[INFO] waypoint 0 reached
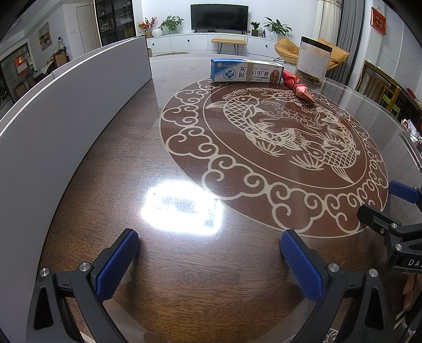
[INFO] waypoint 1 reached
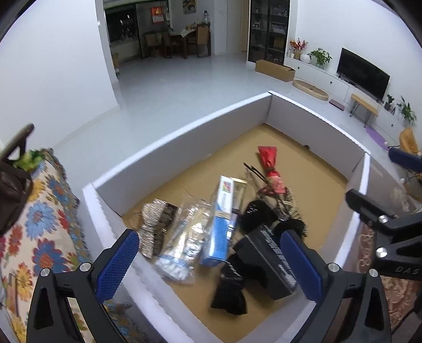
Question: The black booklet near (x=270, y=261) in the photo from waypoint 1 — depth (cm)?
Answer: 16.9

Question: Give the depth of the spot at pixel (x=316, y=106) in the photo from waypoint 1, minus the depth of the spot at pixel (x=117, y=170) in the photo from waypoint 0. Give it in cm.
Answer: 157.8

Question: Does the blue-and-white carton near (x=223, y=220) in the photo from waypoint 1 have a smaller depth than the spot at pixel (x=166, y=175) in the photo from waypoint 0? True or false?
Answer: False

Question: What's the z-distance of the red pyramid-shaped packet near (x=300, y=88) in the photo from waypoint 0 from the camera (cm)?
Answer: 23.8

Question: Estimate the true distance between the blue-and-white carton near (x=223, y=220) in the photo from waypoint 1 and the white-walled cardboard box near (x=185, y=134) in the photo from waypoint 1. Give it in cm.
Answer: 16.0

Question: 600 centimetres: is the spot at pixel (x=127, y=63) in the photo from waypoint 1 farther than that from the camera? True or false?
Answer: False

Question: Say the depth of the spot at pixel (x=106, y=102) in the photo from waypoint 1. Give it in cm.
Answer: 165.0

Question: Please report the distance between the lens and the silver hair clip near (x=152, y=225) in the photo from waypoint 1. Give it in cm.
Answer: 23.2

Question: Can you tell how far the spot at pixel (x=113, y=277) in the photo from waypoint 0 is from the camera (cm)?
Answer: 6.3

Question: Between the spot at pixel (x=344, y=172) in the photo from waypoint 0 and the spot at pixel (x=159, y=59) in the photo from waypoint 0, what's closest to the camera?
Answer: spot at pixel (x=344, y=172) in the photo from waypoint 0

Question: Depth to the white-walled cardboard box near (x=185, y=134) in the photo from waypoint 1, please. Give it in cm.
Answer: 28.8

